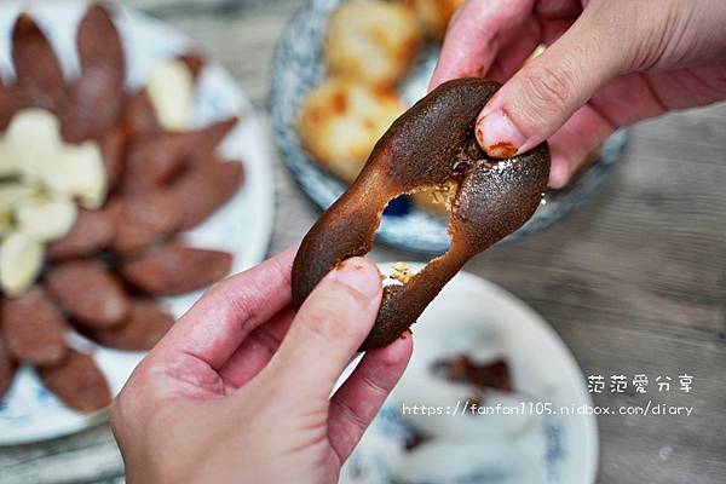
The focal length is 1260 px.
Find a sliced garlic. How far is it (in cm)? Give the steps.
Position in the image: (172, 93)
Edge pixels: (167, 59), (176, 128)
Span in the image = √((176 - 167)² + (128 - 59)²) = 70 px
Physical span ≈ 3.1 cm
Depth = focal length · physical span / span in the image = 1260 · 3.1 / 70 = 55.8 cm
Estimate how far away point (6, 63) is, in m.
0.578
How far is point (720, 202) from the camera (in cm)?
55.9
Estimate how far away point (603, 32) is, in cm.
40.8
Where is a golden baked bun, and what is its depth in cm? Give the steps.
Position in the image: (346, 122)
Edge pixels: (312, 155), (382, 87)
Span in the image = √((382 - 312)² + (155 - 87)²) = 98 px
Physical span ≈ 4.2 cm
Depth = focal length · physical span / span in the image = 1260 · 4.2 / 98 = 54.0 cm
